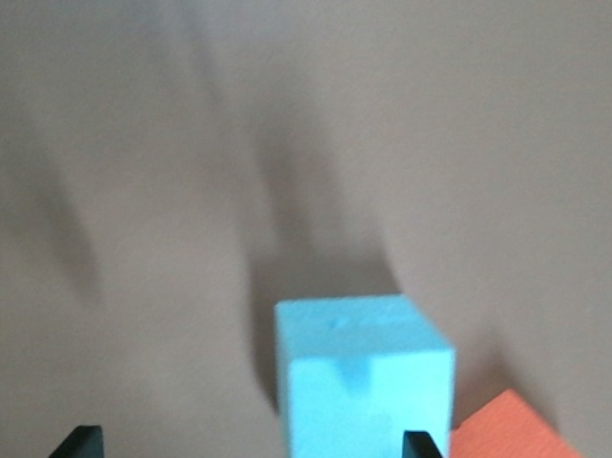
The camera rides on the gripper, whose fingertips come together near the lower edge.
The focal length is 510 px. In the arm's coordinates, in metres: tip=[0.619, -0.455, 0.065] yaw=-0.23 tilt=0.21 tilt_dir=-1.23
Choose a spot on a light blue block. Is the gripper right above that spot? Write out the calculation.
Light blue block: pixel (364, 367)
Where the gripper would land: (245, 360)
Error right in the image ≈ 0.040 m
Error up in the image ≈ 0.023 m
Image right, in the arm's axes = (cos(yaw), sin(yaw)) = (cos(-0.23), sin(-0.23)) = (0.974, -0.228)
Image up, in the arm's axes = (-sin(yaw), cos(yaw)) = (0.228, 0.974)
Move = error right × image right + error up × image up = 0.040 × (0.974, -0.228) + 0.023 × (0.228, 0.974) = (0.044, 0.013) m
Target = tip + move = (0.619, -0.455) + (0.044, 0.013) = (0.663, -0.442) m
Distance to move = √(0.044² + 0.013²) = 0.046 m
Lined up (within 0.02 m)? 0.046 ≥ 0.02, so no
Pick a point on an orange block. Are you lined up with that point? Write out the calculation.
Orange block: pixel (507, 454)
Where the gripper would land: (245, 360)
Error right in the image ≈ 0.112 m
Error up in the image ≈ -0.037 m
Image right, in the arm's axes = (cos(yaw), sin(yaw)) = (cos(-0.23), sin(-0.23)) = (0.974, -0.228)
Image up, in the arm's axes = (-sin(yaw), cos(yaw)) = (0.228, 0.974)
Move = error right × image right + error up × image up = 0.112 × (0.974, -0.228) + (-0.037) × (0.228, 0.974) = (0.101, -0.062) m
Target = tip + move = (0.619, -0.455) + (0.101, -0.062) = (0.720, -0.517) m
Distance to move = √(0.101² + (-0.062)²) = 0.119 m
Lined up (within 0.02 m)? 0.119 ≥ 0.02, so no
